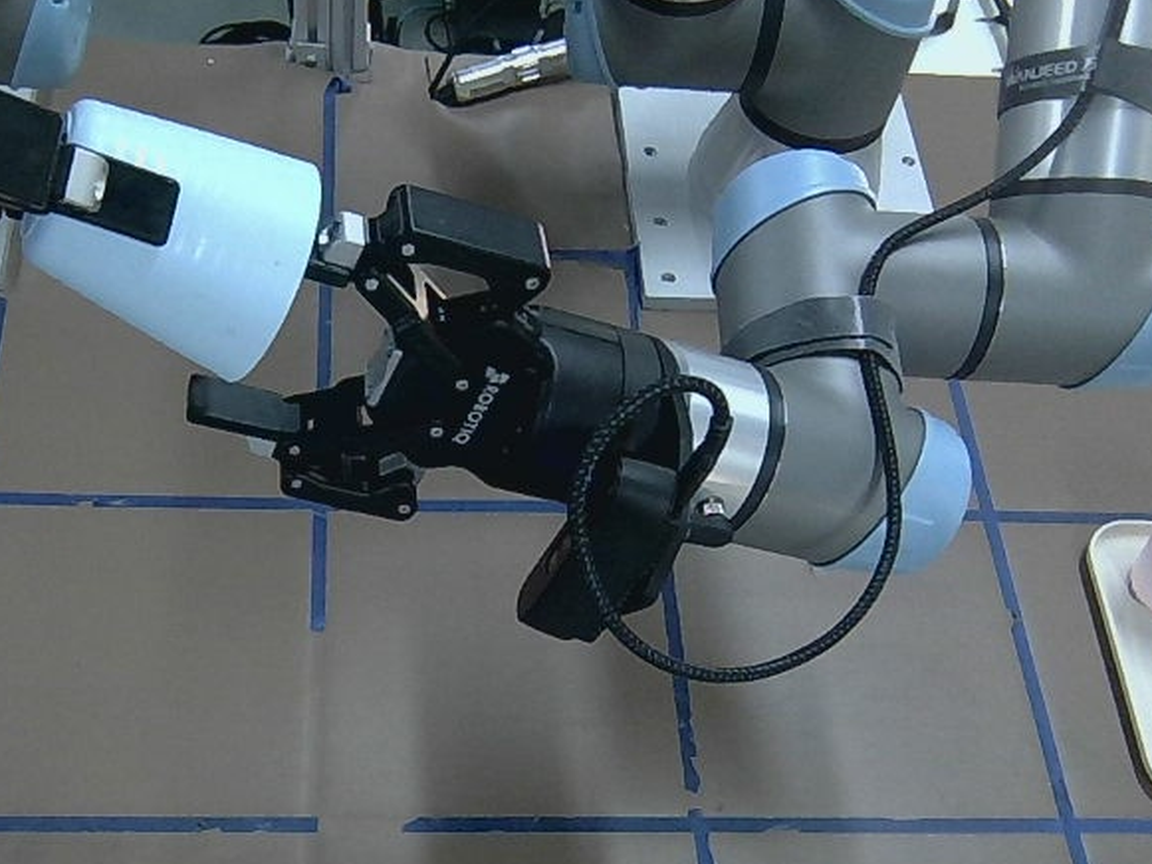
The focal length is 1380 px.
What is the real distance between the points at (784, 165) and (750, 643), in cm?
38.0
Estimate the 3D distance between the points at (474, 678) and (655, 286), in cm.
37.7
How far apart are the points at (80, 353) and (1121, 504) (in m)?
0.770
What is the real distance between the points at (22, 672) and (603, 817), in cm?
38.6
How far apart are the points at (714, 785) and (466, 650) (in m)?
0.182
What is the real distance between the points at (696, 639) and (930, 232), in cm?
36.8
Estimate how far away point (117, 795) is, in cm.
85.9
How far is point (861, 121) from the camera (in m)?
1.010
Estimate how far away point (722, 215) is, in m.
0.653
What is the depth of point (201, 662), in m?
0.906
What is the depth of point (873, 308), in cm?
60.4
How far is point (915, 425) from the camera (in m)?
0.587
